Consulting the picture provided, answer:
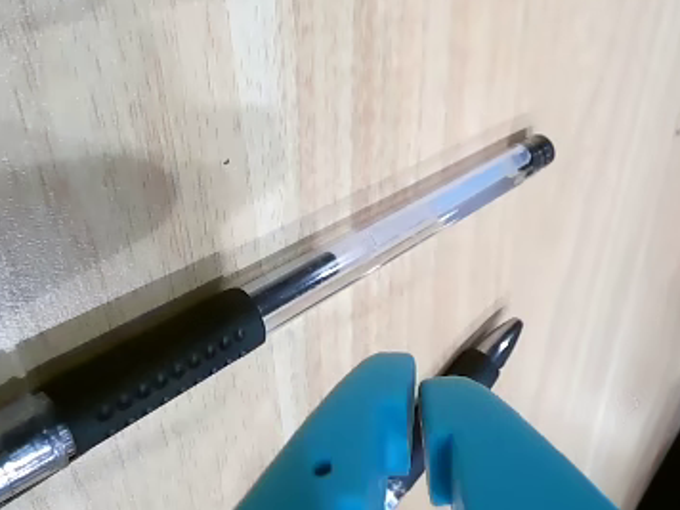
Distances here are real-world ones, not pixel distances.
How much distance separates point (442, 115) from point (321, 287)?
0.196 ft

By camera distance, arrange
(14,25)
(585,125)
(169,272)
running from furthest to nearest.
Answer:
(585,125), (169,272), (14,25)

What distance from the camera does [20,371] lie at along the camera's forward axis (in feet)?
0.40

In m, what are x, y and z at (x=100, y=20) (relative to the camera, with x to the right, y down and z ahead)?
(-0.039, -0.038, 0.107)

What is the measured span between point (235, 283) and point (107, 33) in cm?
6.1

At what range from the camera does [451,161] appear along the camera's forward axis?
0.19 meters

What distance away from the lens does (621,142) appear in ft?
0.90

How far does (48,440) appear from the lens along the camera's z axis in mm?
120

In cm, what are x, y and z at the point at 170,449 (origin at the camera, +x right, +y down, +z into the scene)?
(-3.9, 4.5, 15.8)

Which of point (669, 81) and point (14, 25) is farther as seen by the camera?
point (669, 81)

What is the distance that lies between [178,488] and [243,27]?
0.355ft

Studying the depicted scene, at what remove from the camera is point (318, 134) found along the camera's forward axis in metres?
0.15

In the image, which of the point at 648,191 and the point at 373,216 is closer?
the point at 373,216

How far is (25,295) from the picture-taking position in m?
0.12

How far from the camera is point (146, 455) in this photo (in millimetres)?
153

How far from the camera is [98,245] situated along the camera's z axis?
12.3 cm

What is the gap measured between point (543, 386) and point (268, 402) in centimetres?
18.2

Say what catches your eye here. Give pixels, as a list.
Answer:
- clear-barrelled pen (193,339)
